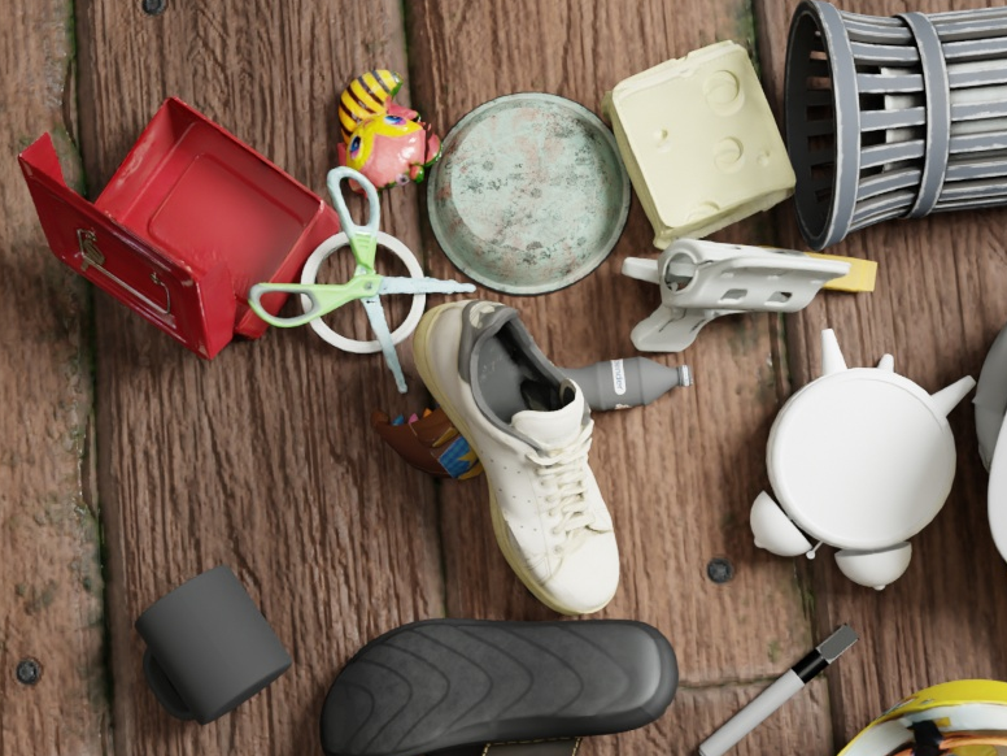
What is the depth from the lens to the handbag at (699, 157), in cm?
85.4
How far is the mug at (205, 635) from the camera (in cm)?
87.2
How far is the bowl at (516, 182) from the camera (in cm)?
88.7
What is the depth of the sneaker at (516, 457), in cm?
81.3
